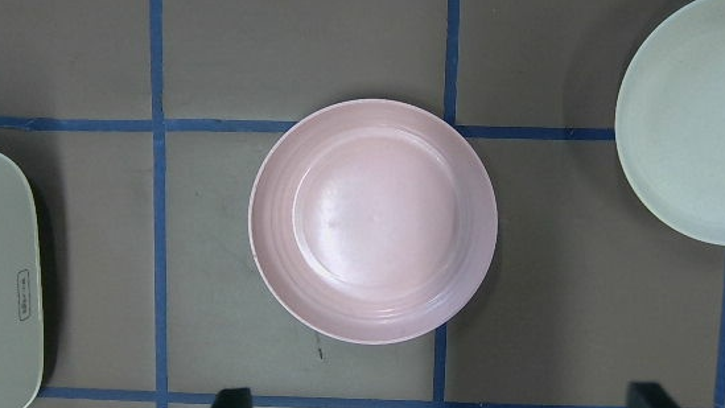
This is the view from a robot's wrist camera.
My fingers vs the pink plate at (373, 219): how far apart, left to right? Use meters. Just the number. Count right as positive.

-0.028

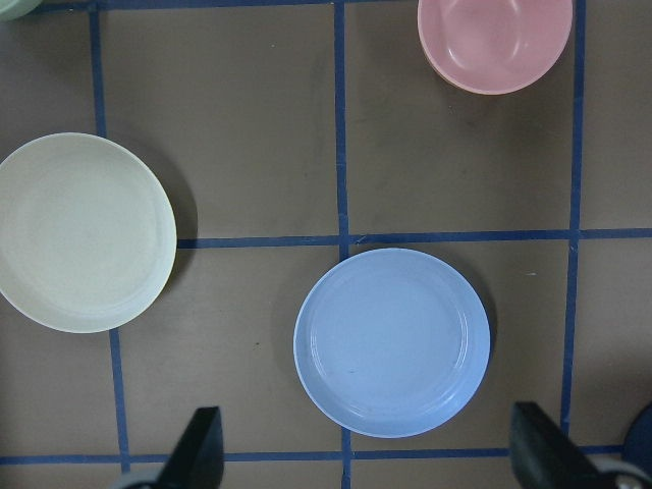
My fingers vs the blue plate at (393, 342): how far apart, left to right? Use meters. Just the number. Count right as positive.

0.057

